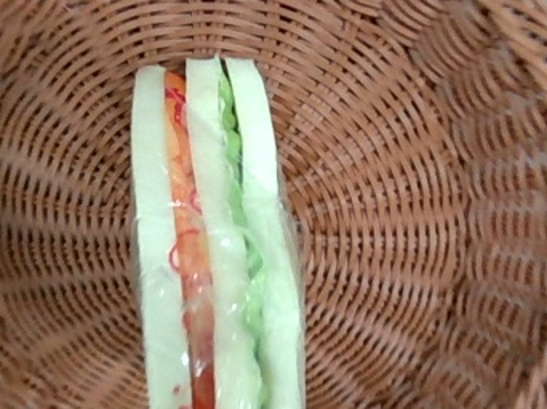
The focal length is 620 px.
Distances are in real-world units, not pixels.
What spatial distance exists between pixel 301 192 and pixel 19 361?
15.4 centimetres

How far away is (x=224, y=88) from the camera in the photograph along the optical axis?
0.225 meters

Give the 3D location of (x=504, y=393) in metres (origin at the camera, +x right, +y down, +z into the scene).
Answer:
(0.093, 0.076, 0.244)

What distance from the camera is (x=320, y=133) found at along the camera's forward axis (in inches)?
10.30

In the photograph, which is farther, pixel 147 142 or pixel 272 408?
pixel 147 142

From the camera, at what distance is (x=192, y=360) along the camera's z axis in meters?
0.177

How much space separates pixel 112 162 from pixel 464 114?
146 mm

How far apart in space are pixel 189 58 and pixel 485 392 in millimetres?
181

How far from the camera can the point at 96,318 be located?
27.9 centimetres

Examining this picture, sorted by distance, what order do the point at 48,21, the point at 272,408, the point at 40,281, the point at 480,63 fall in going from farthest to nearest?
the point at 40,281 → the point at 48,21 → the point at 480,63 → the point at 272,408

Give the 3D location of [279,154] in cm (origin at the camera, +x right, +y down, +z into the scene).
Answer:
(0.2, -2.1, 26.4)

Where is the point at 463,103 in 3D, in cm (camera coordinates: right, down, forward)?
(7.5, -4.0, 25.0)

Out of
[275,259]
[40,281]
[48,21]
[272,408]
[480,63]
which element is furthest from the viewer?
[40,281]

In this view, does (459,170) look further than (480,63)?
Yes

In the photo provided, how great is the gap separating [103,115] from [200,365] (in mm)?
129

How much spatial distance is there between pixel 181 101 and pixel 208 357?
0.298 feet

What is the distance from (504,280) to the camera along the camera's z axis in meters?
0.253

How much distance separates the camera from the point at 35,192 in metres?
0.267

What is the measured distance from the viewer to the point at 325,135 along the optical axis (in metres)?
0.261

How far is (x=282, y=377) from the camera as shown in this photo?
0.595ft

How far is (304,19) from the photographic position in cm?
25.1

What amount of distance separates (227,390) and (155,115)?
9.5 centimetres

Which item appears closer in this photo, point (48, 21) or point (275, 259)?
point (275, 259)
